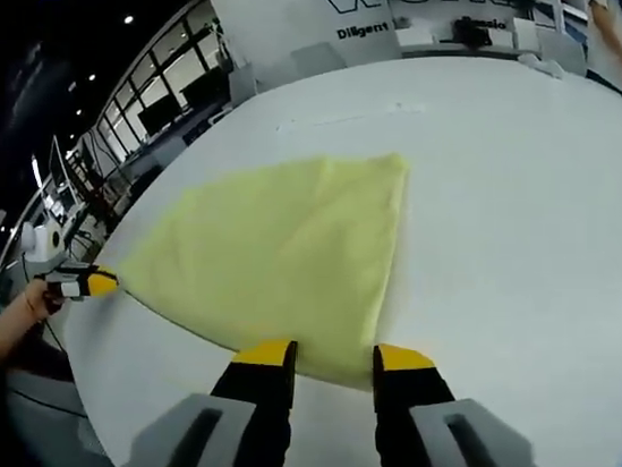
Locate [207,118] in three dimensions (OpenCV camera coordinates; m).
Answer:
(-1.010, -1.102, 1.965)

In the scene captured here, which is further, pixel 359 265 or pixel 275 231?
pixel 275 231

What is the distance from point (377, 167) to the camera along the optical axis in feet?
0.733

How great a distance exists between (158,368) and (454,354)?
0.761 ft

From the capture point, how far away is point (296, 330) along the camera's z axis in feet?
0.463

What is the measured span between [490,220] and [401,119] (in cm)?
21.8

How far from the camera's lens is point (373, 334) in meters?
0.122

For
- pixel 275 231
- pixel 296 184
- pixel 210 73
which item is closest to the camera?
pixel 275 231

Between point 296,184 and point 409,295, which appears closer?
point 409,295

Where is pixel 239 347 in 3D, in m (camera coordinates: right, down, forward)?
(-0.051, 0.079, 0.149)

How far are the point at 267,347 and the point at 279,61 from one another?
2.652 meters

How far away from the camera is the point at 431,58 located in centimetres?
60.1

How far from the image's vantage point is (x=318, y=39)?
183.3 cm

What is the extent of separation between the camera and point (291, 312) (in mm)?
150

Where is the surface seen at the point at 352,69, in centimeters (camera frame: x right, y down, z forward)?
(14.1, -60.0, 71.6)

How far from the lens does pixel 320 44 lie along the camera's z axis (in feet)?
5.018

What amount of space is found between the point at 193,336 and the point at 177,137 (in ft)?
7.084

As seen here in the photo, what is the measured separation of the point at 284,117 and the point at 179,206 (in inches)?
11.90

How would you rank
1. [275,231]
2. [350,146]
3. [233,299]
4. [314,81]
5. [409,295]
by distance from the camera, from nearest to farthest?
[409,295], [233,299], [275,231], [350,146], [314,81]

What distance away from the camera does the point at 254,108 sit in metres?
0.742

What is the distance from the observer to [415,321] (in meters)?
0.121

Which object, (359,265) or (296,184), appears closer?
(359,265)

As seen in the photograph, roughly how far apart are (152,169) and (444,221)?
8.892 ft
